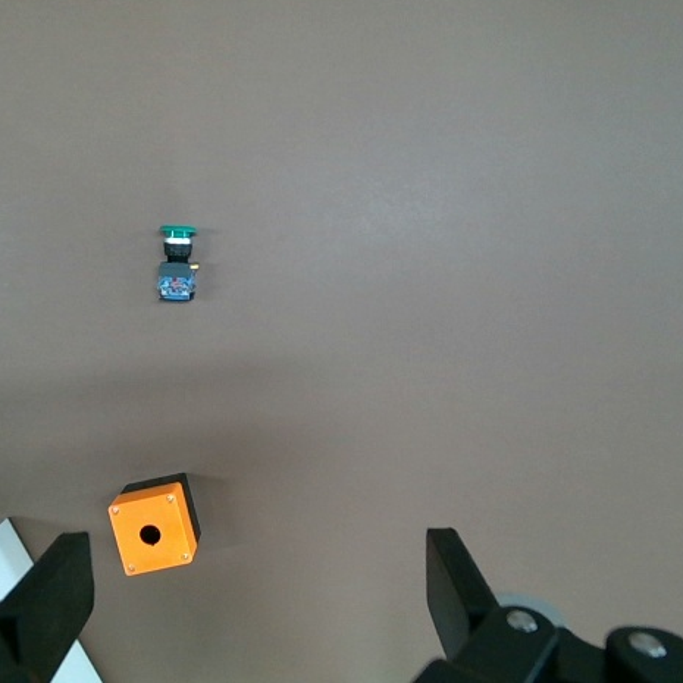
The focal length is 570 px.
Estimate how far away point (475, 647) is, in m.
0.100
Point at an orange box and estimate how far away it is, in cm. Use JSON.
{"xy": [154, 522], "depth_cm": 59.4}
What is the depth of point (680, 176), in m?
0.613
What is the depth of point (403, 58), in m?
0.600
